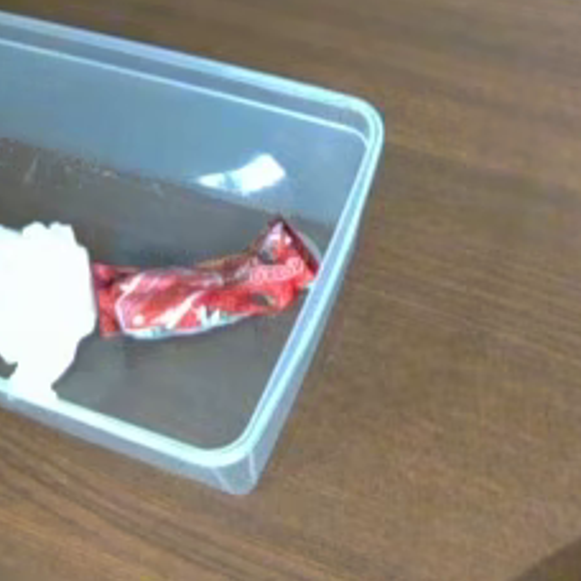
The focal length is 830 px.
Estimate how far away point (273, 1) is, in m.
0.54
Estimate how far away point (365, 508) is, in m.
0.41
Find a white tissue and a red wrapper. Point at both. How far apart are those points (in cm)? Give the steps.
White tissue: pixel (26, 307), depth ≈ 44.4 cm
Red wrapper: pixel (156, 301), depth ≈ 43.4 cm
Gap in the image plane ≈ 7.1 cm
Depth gap = 44.4 - 43.4 = 1.0 cm
Straight-line distance = √(gap in the image plane² + depth gap²) = √(7.1² + 1.0²) = 7.2 cm
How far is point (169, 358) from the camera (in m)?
0.45
